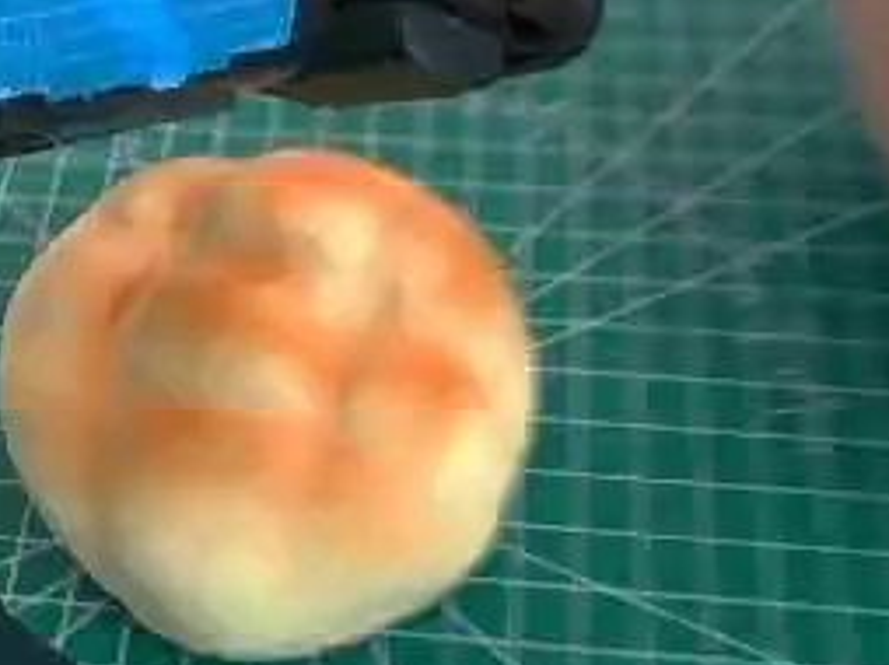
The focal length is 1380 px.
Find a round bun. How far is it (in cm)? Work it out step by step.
Pixel: (267, 358)
Endpoints: (1, 404), (533, 404)
Size in the image = 533 - 1 = 532 px
Physical size ≈ 7.5 cm
Depth = focal length * physical size / size in the image = 1380 * 7.5 / 532 = 19.5 cm
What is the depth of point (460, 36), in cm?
12.1
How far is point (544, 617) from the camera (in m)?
0.205
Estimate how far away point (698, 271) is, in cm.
23.8
